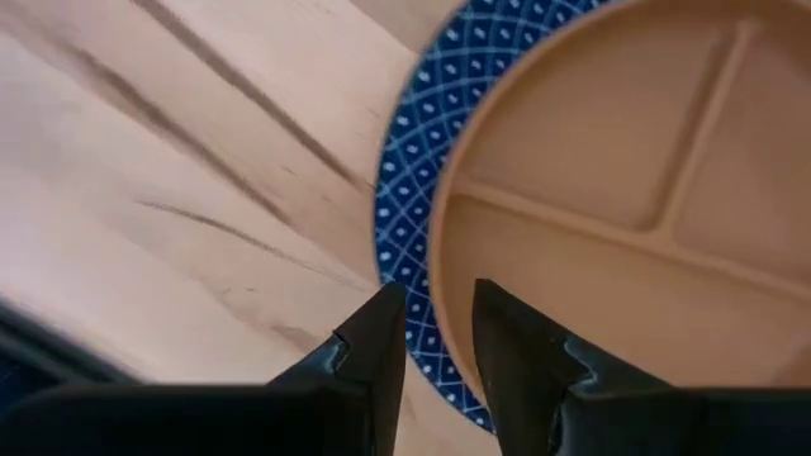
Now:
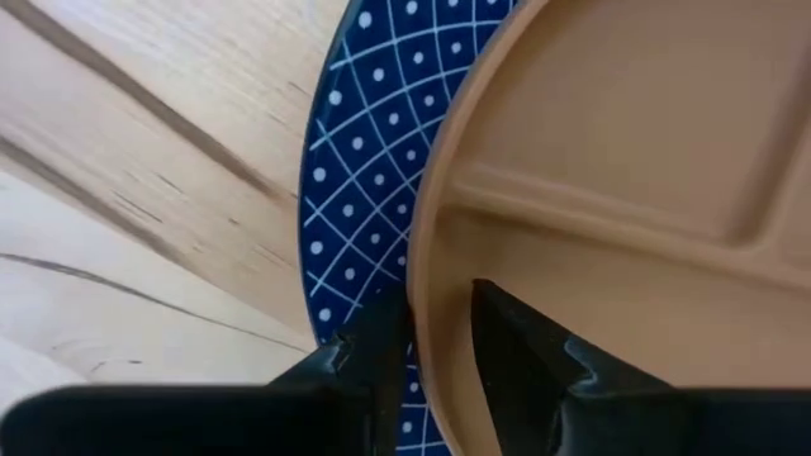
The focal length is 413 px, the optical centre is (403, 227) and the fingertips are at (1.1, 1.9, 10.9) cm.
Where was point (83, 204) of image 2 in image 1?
[231, 181]
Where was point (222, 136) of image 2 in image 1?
[323, 141]
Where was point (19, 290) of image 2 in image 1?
[183, 236]
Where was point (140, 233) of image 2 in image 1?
[266, 204]
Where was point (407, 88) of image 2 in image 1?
[444, 115]
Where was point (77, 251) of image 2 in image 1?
[223, 211]
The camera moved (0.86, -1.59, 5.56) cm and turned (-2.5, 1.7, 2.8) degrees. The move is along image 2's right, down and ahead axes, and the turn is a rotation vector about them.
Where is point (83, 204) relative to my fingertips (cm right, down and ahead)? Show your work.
Same point in image 1: (231, 181)
Lens distortion: small
Corrected for the turn = (231, 181) rotated by (2.5, -1.7, -2.8) degrees = (213, 171)
Parallax in x = 213 - 83 = 130 px
Pixels from centre = 213 - 403 = -190 px
Depth = (focal length · move right - pixels from centre · move ahead) / parallax = (413 · 0.86 - (-190) · 5.56) / 130 = (355.18 - (-1056.4)) / 130 = 1411.58 / 130 = 10.9 cm
Right of the camera ≈ -8.6 cm
Down from the camera ≈ -0.6 cm
From the fingertips = (right, down, depth) - fingertips = (-8.6, -0.6, 10.9) - (1.1, 1.9, 10.9) = (-9.7, -2.5, 0.0) cm
Is that point where the fingertips would close? no
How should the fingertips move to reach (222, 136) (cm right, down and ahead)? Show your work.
Same point in image 1: (323, 141)
Lens distortion: small
Corrected for the turn = (323, 141) rotated by (2.5, -1.7, -2.8) degrees = (305, 126)
Parallax in x = 305 - 222 = 83 px
Pixels from centre = 305 - 403 = -98 px
Depth = (focal length · move right - pixels from centre · move ahead) / parallax = (413 · 0.86 - (-98) · 5.56) / 83 = (355.18 - (-544.88)) / 83 = 900.06 / 83 = 10.8 cm
Right of the camera = (x - centre x) · depth / focal length = (222 - 403) · 10.8 / 413 = -4.7 cm
Down from the camera = (y - centre y) · depth / focal length = (136 - 227) · 10.8 / 413 = -2.4 cm
From the fingertips = (right, down, depth) - fingertips = (-4.7, -2.4, 10.8) - (1.1, 1.9, 10.9) = (-5.8, -4.3, -0.1) cm
Is that point where the fingertips would close? no
